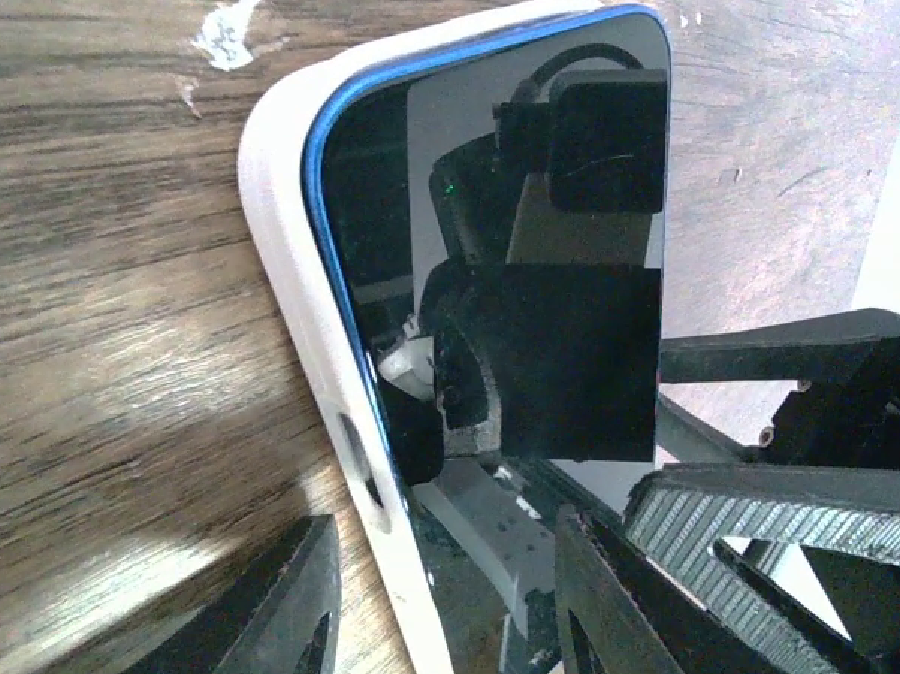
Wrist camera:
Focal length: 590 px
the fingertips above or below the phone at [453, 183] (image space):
below
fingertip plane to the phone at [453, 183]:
0.5 inches
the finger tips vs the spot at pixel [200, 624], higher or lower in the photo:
higher
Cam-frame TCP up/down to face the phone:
up
